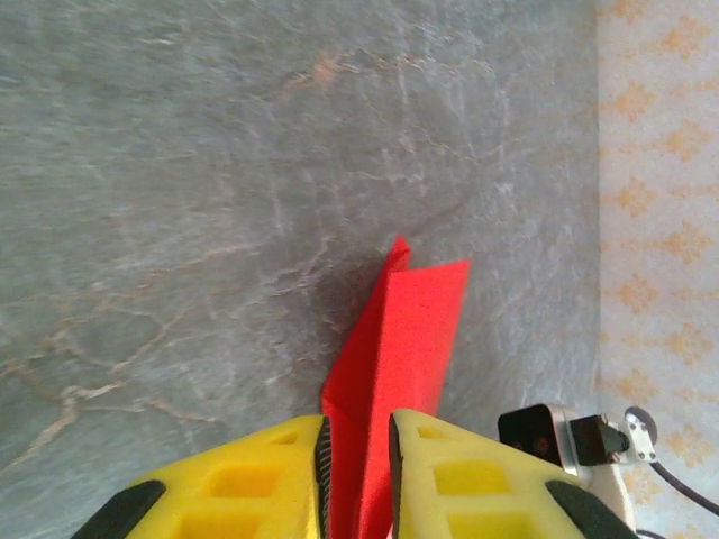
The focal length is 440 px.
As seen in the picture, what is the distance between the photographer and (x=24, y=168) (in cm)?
10.7

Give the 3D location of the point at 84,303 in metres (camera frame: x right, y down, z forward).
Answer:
(-0.072, 0.009, 0.117)

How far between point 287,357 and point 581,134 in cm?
51.8

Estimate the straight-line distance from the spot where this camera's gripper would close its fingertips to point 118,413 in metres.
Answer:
0.074

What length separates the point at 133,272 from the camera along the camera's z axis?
0.127 metres

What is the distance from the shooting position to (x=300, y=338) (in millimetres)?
178

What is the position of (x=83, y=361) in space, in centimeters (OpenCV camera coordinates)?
(-7.2, 2.4, 11.7)

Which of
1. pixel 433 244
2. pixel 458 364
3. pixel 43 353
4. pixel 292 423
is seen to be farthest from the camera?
pixel 458 364

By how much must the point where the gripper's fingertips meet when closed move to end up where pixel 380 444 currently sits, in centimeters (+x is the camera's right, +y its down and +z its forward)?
(1.0, 4.2, 10.1)

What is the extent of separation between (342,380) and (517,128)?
0.918 ft

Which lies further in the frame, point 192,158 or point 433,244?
point 433,244

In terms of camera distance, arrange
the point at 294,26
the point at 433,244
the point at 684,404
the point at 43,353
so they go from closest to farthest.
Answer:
the point at 43,353, the point at 294,26, the point at 433,244, the point at 684,404

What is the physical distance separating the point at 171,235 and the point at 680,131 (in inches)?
28.29

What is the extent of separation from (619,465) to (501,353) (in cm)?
12.6

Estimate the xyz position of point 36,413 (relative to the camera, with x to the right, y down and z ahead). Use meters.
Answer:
(-0.079, 0.036, 0.109)

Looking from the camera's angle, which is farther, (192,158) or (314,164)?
(314,164)

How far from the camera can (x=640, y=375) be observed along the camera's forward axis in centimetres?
64.4

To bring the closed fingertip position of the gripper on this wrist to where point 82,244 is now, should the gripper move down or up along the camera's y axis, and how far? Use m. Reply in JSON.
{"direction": "up", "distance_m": 0.042}

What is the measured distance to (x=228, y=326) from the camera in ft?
0.498

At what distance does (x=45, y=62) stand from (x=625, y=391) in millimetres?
765

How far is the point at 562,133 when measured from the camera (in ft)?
1.549

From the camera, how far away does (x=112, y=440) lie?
12.3cm

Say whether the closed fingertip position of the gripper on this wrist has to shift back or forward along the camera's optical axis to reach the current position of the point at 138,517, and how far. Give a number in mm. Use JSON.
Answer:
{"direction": "back", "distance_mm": 37}

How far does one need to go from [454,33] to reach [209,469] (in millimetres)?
293

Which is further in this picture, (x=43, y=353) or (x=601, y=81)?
(x=601, y=81)

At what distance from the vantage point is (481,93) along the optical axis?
0.312 metres

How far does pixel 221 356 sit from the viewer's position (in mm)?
150
